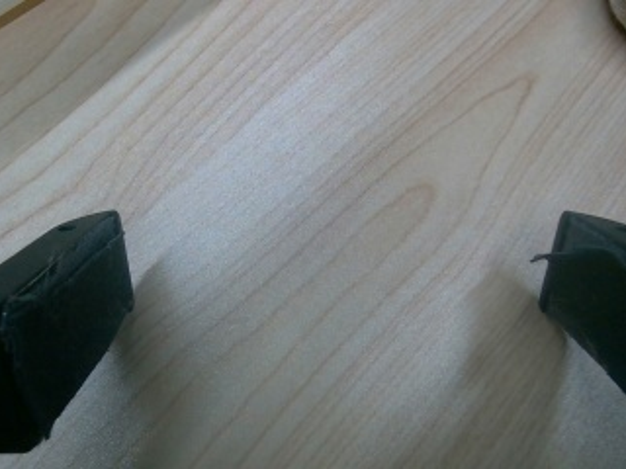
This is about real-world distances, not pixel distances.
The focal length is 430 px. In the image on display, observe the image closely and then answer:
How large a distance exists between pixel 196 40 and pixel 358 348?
0.10 m

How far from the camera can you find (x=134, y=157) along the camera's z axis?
109mm

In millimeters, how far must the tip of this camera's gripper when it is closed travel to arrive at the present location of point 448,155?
36

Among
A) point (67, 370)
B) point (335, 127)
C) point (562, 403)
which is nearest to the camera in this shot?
point (67, 370)

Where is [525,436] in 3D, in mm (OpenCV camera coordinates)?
(43, 41, 86)

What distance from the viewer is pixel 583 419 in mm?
88

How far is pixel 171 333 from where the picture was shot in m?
0.09

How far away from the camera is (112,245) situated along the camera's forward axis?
0.08m

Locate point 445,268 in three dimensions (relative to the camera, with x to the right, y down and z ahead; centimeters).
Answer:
(3.1, 0.8, 10.0)

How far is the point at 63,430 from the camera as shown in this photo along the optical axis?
84 mm

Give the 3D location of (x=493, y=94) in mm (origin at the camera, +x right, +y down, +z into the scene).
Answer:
(51, -39, 120)

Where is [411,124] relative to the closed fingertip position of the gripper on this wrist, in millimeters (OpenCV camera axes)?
(19, -32, 4)

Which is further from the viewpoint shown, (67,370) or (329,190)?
(329,190)

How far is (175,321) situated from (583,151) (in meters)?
0.11

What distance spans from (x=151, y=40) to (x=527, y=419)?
138mm

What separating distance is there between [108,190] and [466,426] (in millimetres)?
99

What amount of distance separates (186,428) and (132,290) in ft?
0.10

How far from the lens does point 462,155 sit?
0.11m

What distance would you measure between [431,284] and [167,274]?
0.06m

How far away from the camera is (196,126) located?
0.11m

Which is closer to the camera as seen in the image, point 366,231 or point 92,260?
point 92,260

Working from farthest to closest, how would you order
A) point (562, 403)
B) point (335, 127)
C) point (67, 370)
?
point (335, 127) > point (562, 403) > point (67, 370)

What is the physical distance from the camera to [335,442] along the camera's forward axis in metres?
0.09

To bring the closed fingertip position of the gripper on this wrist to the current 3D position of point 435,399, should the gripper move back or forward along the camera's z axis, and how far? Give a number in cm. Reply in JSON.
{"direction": "back", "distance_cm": 2.3}

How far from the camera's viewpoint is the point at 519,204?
10.7cm

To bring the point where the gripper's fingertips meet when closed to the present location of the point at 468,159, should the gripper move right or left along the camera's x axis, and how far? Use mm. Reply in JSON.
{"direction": "right", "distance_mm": 33}
